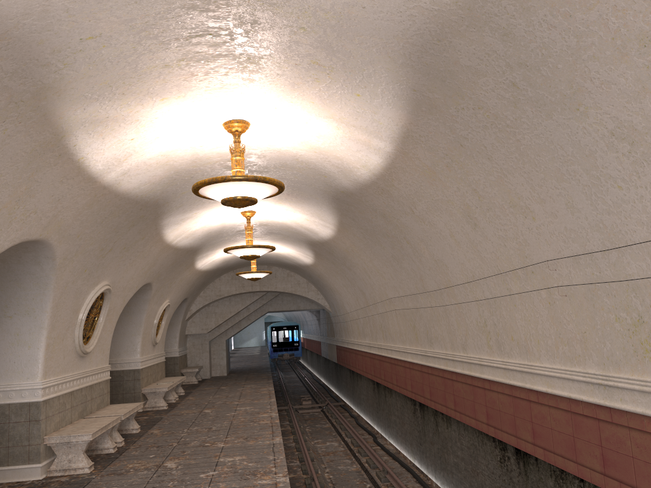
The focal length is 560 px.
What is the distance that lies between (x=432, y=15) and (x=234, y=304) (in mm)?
18228

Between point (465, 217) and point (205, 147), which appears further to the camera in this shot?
point (205, 147)

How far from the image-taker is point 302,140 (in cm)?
673

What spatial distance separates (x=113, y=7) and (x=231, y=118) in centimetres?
241

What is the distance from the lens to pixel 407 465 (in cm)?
1082

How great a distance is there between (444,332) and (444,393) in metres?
1.00

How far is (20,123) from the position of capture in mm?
4424

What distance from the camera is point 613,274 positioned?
4.10 meters

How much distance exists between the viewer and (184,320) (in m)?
19.8

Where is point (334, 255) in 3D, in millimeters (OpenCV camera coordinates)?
(213, 257, 13043)

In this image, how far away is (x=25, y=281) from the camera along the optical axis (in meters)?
7.11

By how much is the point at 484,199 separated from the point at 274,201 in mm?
5300

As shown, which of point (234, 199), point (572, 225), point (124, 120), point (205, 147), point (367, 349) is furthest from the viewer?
point (367, 349)

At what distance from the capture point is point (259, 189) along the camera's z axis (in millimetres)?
5966

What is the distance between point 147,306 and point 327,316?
11.6 m

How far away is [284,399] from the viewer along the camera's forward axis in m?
21.4

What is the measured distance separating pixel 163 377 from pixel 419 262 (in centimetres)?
1060

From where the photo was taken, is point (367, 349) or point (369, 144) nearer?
point (369, 144)

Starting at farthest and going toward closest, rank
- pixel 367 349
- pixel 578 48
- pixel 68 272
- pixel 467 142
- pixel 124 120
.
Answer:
pixel 367 349, pixel 68 272, pixel 124 120, pixel 467 142, pixel 578 48

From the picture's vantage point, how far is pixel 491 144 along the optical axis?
15.1 feet

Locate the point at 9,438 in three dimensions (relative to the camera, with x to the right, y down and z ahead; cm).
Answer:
(-406, 250, 723)

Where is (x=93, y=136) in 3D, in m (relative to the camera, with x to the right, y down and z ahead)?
(-2.21, -1.02, 5.37)

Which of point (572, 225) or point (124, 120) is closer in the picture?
point (572, 225)
